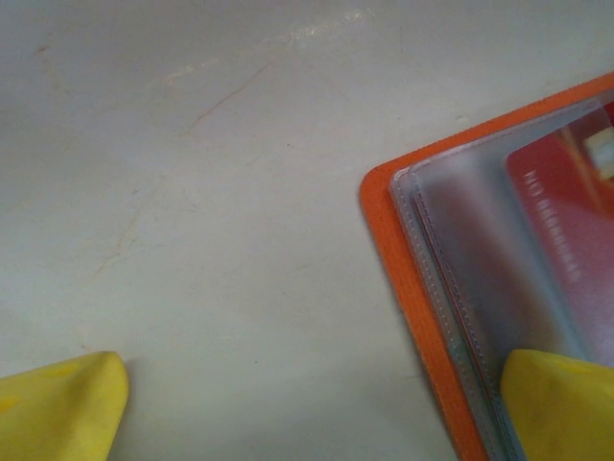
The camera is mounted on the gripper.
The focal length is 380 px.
Input: Seen from my wrist camera, is the red credit card above or below my line, and how far in cm?
Output: 4.2 centimeters up
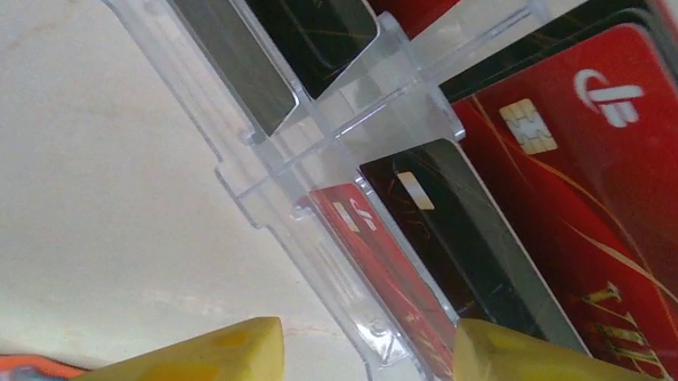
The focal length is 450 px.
Input: Seen from my wrist camera, is the thin credit card at (429, 189) above or below my line, and how far in cm?
Output: 2.4 centimeters up
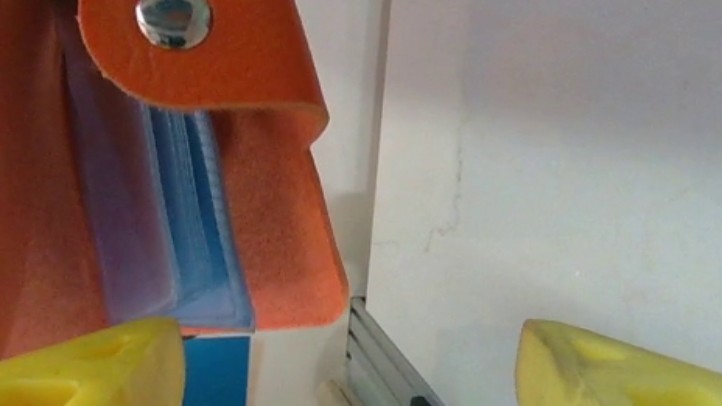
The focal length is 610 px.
Input: Seen from my wrist camera, is the orange card holder at (0, 280) above or below my line, and how far in cm?
Output: 0.4 centimeters up
